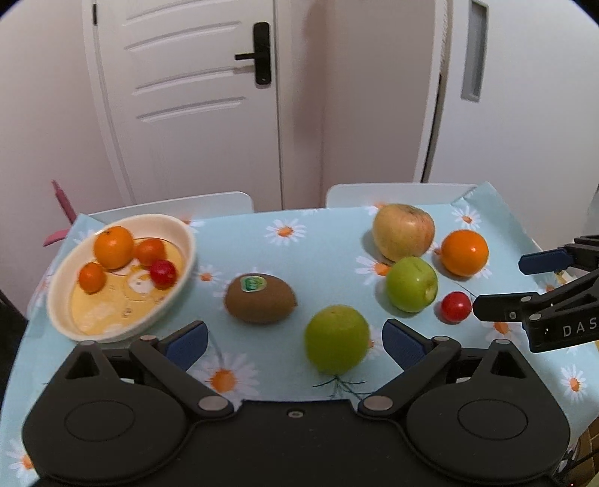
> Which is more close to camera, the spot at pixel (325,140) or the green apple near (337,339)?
Should be the green apple near (337,339).
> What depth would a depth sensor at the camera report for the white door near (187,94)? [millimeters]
949 mm or so.
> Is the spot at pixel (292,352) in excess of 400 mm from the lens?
no
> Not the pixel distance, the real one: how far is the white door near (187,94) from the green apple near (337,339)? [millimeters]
It comes to 1164 mm.
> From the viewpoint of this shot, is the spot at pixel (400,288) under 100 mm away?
no
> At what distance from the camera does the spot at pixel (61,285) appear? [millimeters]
253 mm or so.
